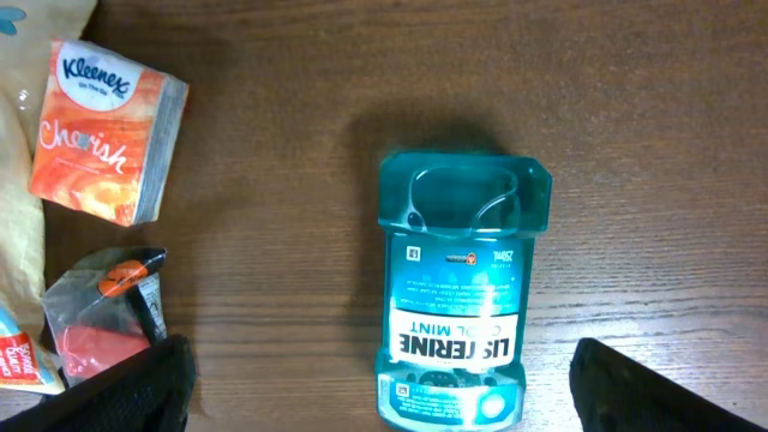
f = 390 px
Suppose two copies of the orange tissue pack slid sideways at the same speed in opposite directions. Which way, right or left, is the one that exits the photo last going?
right

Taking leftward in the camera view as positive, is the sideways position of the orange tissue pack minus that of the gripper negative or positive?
positive

